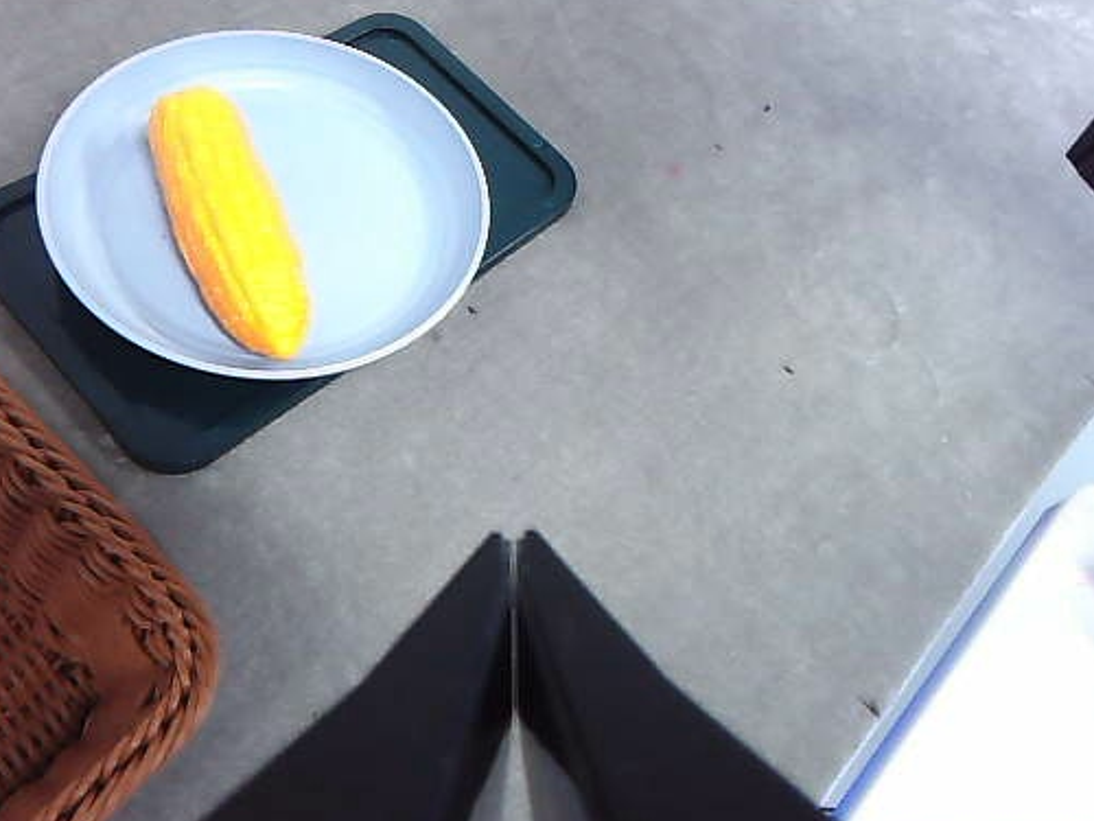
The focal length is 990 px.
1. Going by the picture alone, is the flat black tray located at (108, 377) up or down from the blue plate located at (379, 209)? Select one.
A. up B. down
B
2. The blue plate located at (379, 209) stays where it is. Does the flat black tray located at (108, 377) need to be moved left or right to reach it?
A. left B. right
B
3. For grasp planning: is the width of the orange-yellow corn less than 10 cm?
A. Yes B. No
A
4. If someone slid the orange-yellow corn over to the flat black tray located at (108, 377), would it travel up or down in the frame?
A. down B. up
A
